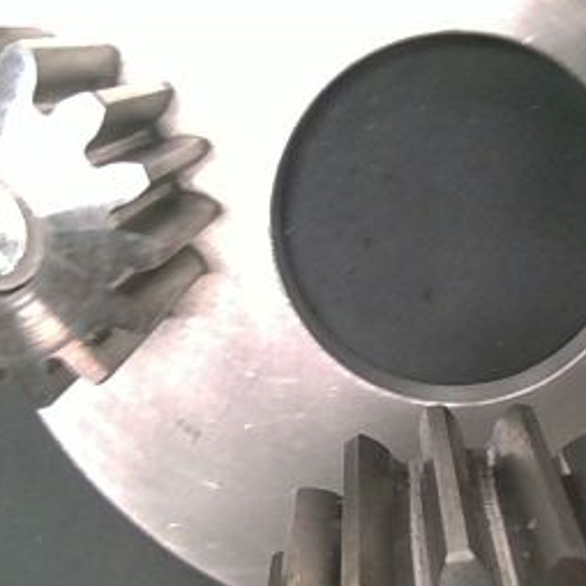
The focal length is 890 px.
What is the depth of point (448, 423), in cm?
8.9
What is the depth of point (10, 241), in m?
0.098
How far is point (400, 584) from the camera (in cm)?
7.3
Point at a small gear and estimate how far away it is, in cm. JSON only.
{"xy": [14, 215], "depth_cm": 9.7}
